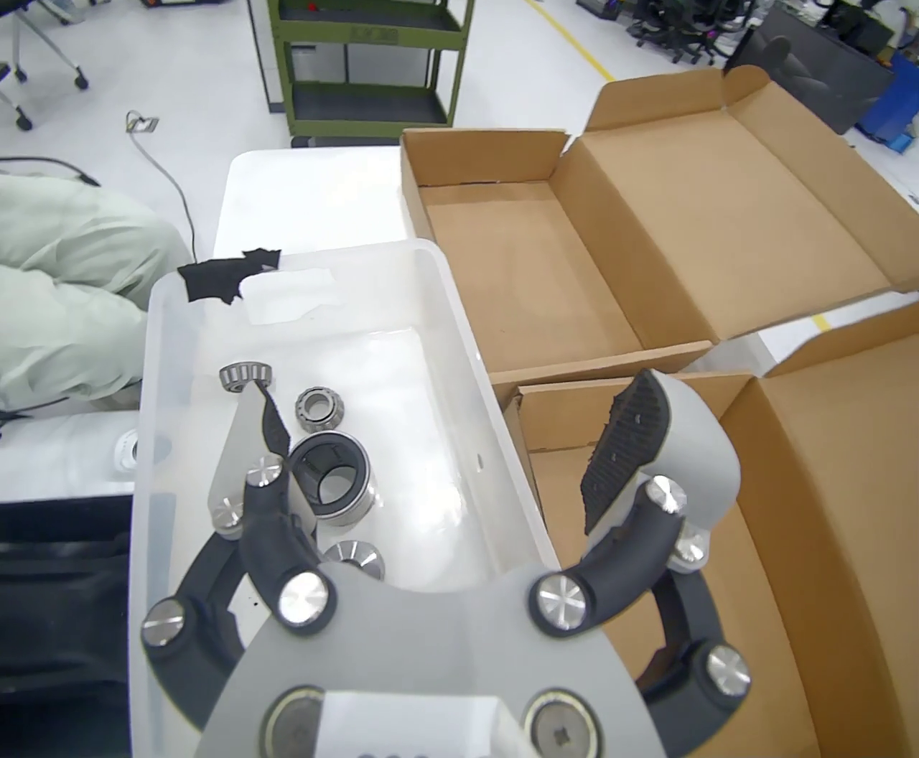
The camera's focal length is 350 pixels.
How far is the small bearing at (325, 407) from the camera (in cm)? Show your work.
Real size: about 3.7 cm
Edge pixels: (296, 413), (343, 405)
Apparent size = sqrt((343 - 296)^2 + (413 - 405)^2) = 48 px
Distance from the camera = focal length * real size / apparent size = 350 * 3.7 / 48 = 27.0 cm
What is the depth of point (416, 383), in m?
0.307
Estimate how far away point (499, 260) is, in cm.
38.1
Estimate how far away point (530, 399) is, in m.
0.239
